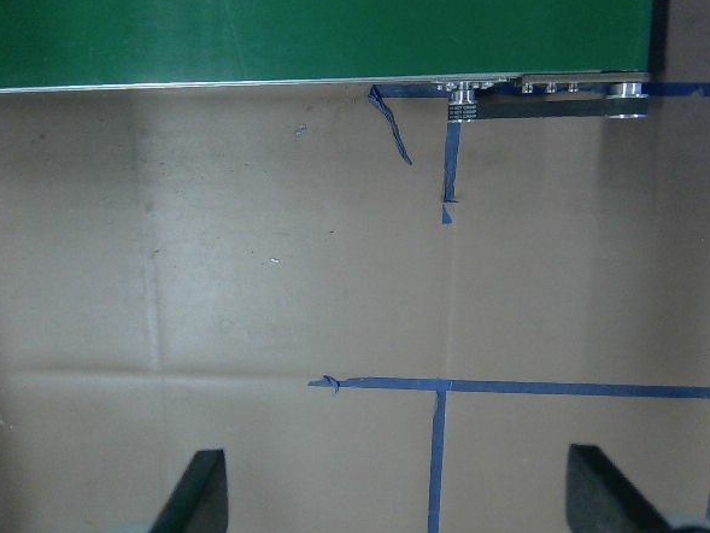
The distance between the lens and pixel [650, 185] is 16.6 in.
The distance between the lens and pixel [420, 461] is 19.3 in.
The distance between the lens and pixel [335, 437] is 19.3 in.
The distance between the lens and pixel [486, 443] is 18.9 in.
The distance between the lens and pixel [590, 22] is 13.2 in.
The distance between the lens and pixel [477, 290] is 17.7 in.
